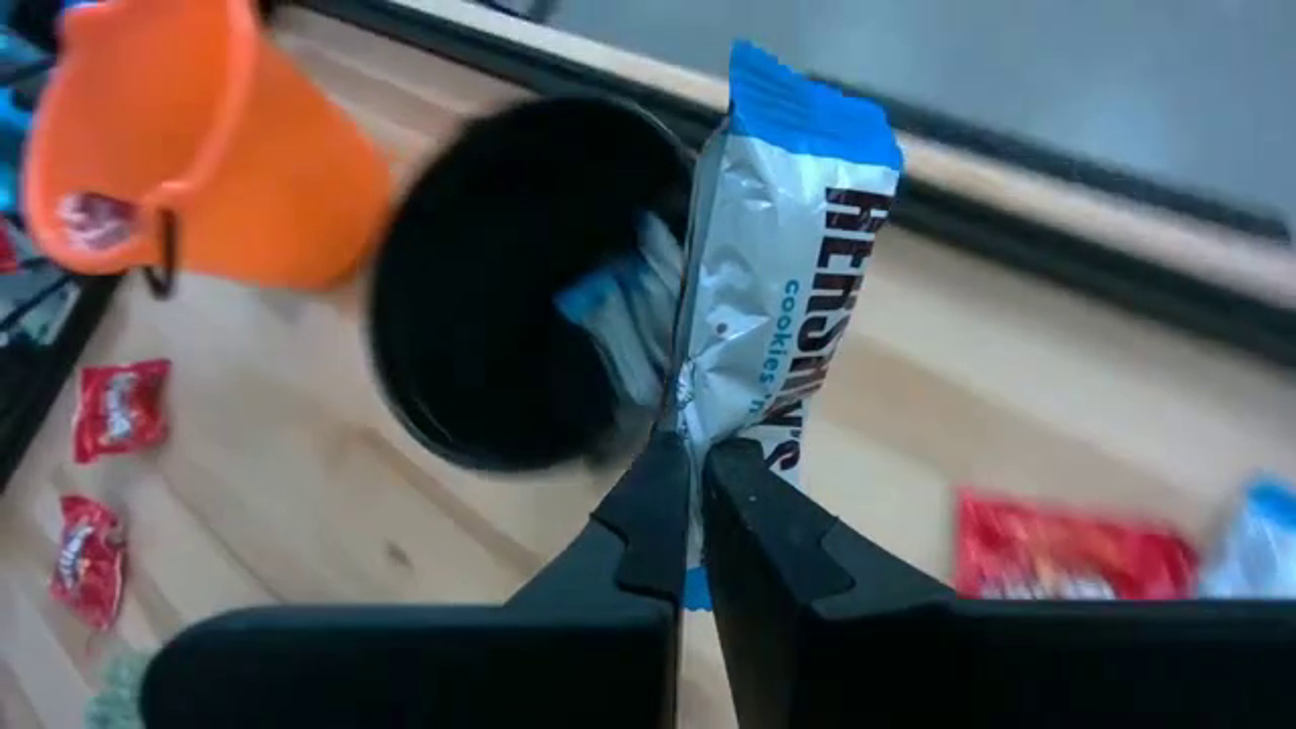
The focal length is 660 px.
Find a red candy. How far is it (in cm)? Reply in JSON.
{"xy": [118, 426], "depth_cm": 45.4}
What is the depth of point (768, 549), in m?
0.070
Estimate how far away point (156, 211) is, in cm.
29.1
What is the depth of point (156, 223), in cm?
29.6
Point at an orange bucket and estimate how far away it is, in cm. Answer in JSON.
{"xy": [187, 128], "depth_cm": 41.1}
